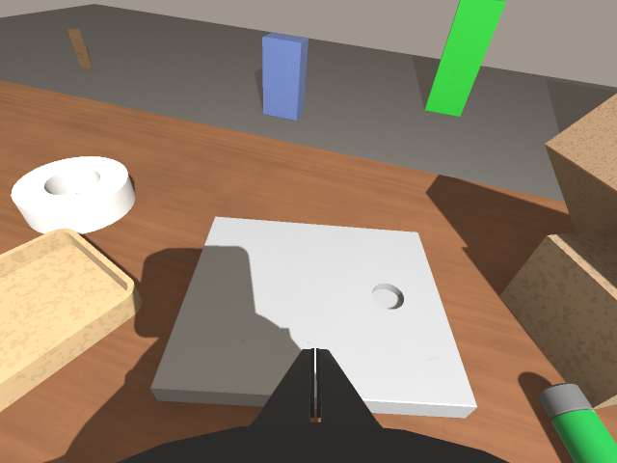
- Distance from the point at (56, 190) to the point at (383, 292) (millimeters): 227
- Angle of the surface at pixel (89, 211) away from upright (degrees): 1
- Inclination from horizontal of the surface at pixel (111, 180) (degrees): 0
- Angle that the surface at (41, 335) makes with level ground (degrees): 0
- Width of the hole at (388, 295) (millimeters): 17
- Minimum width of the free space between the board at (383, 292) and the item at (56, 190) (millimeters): 66
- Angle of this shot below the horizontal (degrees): 42
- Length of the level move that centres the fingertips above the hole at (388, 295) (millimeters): 70
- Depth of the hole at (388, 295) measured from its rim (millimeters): 5
